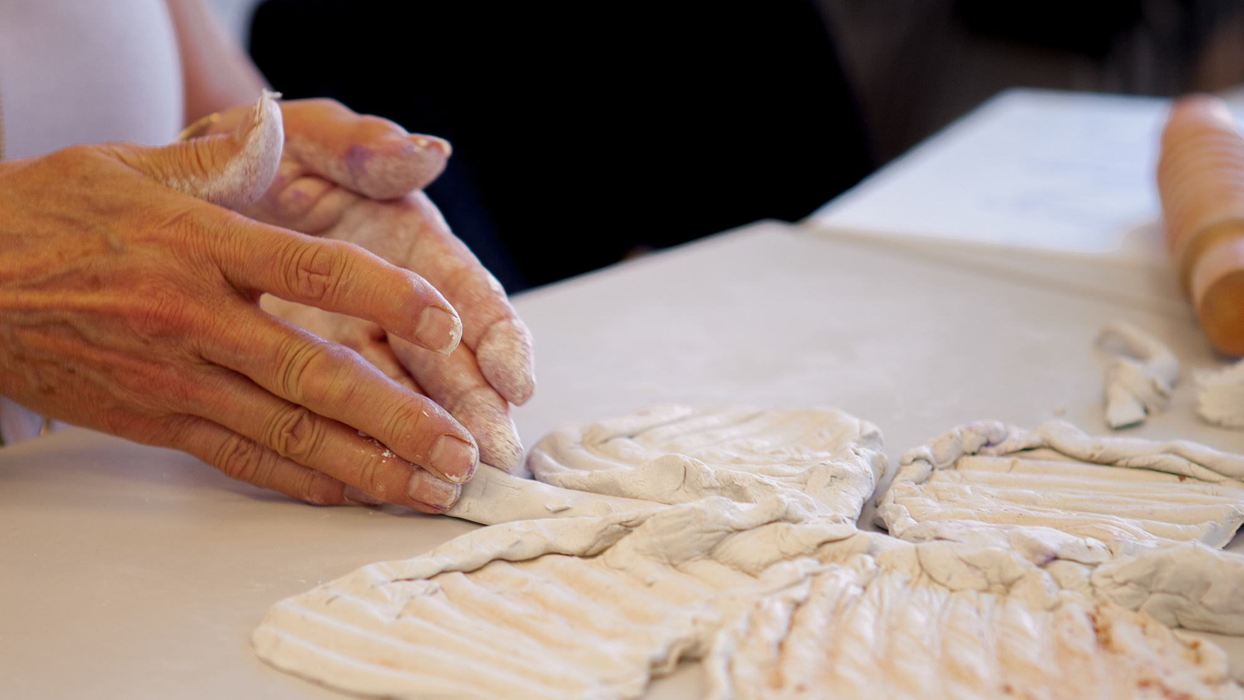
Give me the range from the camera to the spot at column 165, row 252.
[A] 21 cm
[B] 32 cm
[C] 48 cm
[C]
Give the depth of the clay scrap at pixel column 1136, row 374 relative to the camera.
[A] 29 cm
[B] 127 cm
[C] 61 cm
[C]
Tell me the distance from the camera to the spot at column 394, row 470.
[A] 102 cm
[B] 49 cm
[B]
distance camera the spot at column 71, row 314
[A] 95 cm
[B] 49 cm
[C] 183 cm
[B]
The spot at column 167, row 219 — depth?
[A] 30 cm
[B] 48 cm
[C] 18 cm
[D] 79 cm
[B]
